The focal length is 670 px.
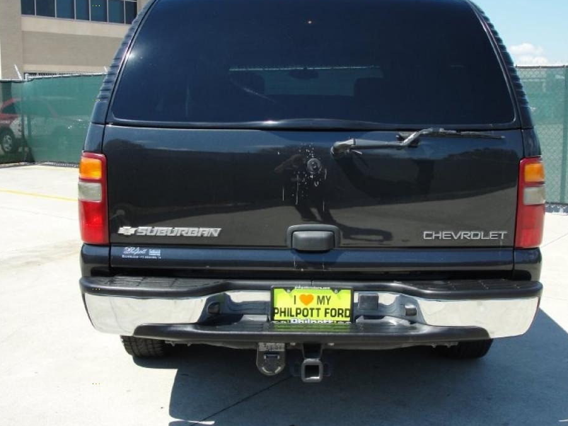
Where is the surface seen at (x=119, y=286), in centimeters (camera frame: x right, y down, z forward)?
(-75, 33, 307)

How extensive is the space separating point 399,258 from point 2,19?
27079mm

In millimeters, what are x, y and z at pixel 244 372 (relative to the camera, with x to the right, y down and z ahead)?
(-238, 971, 4088)

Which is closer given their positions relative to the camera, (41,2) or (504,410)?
(504,410)

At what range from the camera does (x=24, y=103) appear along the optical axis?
15879 millimetres

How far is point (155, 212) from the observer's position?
3120 millimetres

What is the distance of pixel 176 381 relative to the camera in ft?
13.1

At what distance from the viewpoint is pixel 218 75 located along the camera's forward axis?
323 cm

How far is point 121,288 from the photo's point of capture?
305 cm

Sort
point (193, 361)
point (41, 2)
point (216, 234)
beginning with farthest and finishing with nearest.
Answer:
point (41, 2)
point (193, 361)
point (216, 234)

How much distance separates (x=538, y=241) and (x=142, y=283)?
6.12 ft

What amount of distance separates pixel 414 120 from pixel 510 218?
0.64 m

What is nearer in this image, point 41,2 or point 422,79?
point 422,79

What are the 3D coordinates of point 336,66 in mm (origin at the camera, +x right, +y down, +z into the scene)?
(257, -711, 3264)

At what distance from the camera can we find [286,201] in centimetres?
308

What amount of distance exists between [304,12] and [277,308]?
1483 millimetres

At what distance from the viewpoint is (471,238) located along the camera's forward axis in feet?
10.2

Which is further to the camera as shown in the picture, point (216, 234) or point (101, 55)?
point (101, 55)

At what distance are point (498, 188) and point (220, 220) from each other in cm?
130

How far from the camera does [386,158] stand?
3.06 meters

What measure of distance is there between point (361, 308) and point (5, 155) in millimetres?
14813

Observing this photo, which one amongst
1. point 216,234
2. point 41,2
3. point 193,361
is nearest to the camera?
point 216,234

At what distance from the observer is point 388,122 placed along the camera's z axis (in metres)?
3.09
